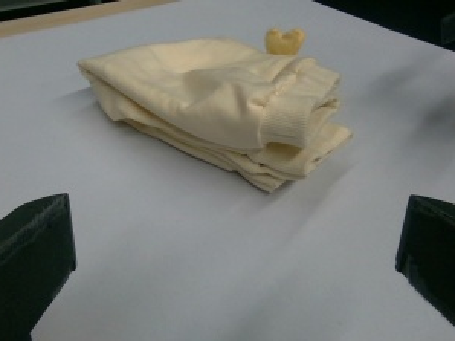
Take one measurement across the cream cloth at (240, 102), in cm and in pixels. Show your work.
Physical size ≈ 19.4 cm
Edges: (129, 50), (336, 147)
Size in the image = √((336 - 129)² + (147 - 50)²) = 229 px
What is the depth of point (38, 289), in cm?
7.2
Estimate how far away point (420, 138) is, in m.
0.320
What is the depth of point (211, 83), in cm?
23.1
